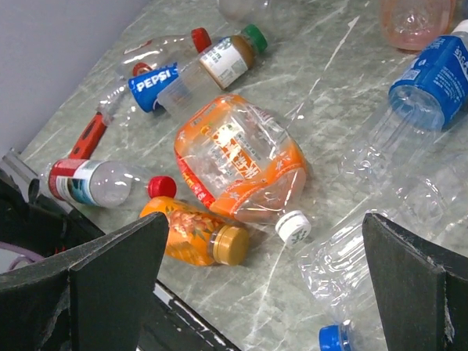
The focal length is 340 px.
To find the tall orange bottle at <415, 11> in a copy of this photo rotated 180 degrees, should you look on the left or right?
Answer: left
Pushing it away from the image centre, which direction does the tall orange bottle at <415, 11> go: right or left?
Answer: right
